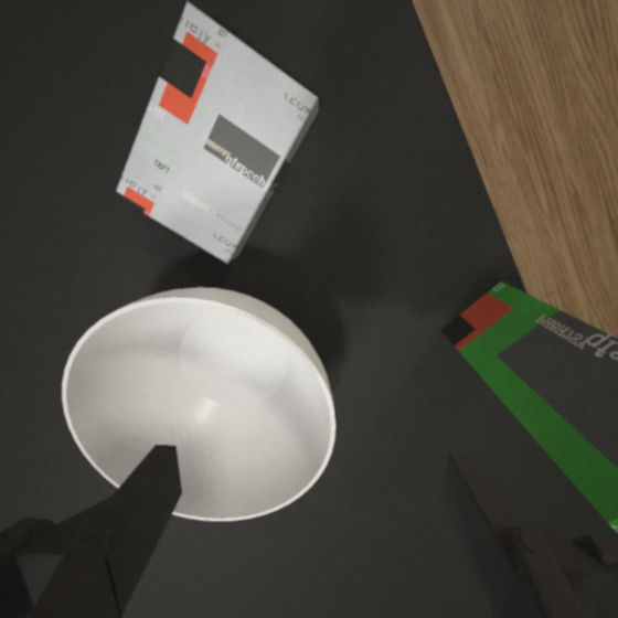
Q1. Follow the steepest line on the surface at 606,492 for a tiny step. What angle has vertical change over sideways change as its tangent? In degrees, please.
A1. 90 degrees

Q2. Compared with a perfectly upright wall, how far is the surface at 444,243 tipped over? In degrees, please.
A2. 90 degrees

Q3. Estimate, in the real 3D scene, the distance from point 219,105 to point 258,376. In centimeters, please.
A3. 16 centimeters

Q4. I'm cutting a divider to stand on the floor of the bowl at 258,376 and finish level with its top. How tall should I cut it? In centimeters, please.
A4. 6 centimeters

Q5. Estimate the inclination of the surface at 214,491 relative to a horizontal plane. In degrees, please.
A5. 82 degrees

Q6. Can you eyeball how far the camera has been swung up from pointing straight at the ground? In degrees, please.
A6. 21 degrees

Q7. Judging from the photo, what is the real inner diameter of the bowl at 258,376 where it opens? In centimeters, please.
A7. 13 centimeters

